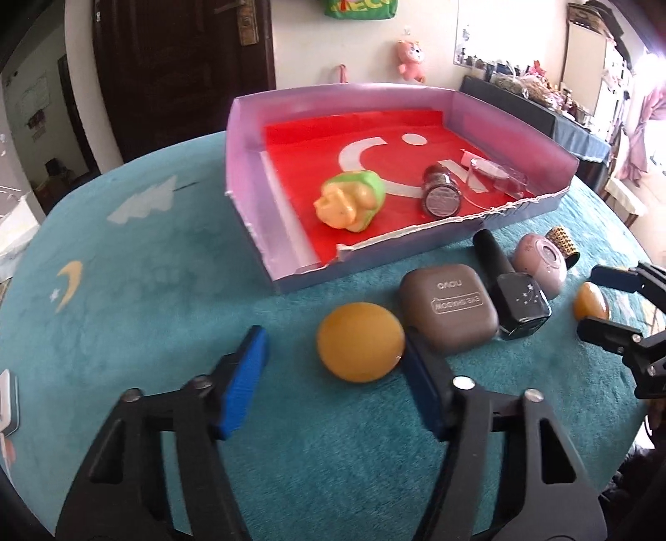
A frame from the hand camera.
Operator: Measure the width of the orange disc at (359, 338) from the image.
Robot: 37 mm.
